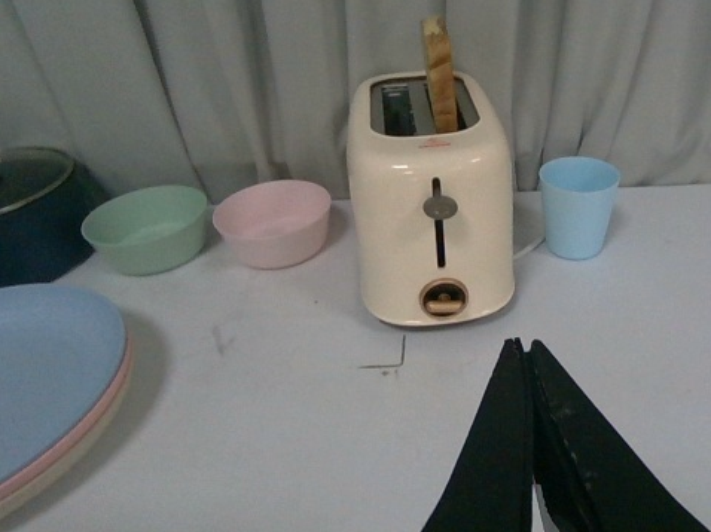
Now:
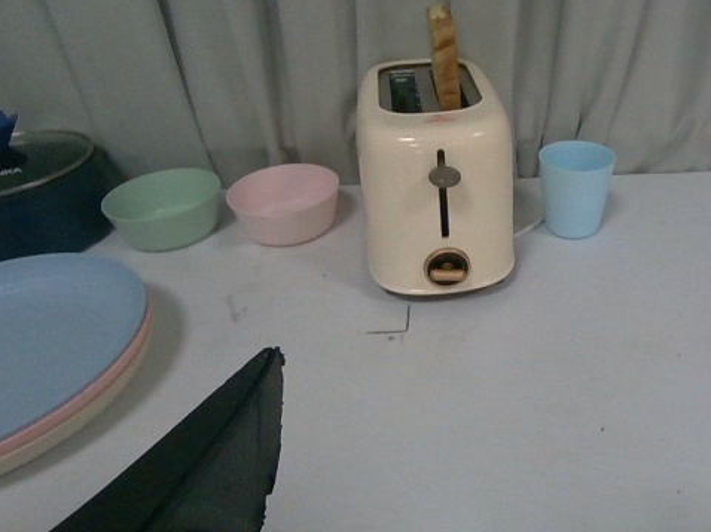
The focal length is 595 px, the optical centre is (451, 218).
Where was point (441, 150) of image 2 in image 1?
[436, 178]
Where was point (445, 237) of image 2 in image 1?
[441, 267]
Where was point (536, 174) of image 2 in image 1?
[536, 188]
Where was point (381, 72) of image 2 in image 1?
[373, 86]
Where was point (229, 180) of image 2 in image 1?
[217, 197]
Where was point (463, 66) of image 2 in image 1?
[459, 80]
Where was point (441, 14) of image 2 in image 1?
[435, 29]
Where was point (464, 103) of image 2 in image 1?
[461, 123]
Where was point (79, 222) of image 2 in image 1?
[58, 245]
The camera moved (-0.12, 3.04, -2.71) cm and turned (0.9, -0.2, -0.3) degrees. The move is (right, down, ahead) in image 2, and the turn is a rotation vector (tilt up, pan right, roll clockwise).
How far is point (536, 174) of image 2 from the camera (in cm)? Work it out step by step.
Match in image 1: (536, 188)
Lens distortion: small
With the camera's turn undone = (536, 188) rotated by (-0.9, 0.2, 0.3) degrees = (538, 198)
Parallax in y = 198 - 174 = 24 px
Pixels from centre = 198 - 218 = -20 px
Depth = (focal length * move down - pixels from centre * move ahead) / parallax = (595 * 3.04 - (-20) * (-2.71)) / 24 = (1808.8 - 54.2) / 24 = 1754.6 / 24 = 73.1 cm
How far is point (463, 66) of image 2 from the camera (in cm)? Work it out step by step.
Match in image 1: (459, 80)
Lens distortion: small
With the camera's turn undone = (459, 80) rotated by (-0.9, 0.2, 0.3) degrees = (462, 90)
Parallax in y = 90 - 66 = 24 px
Pixels from centre = 90 - 218 = -128 px
Depth = (focal length * move down - pixels from centre * move ahead) / parallax = (595 * 3.04 - (-128) * (-2.71)) / 24 = (1808.8 - 346.88) / 24 = 1461.92 / 24 = 60.9 cm
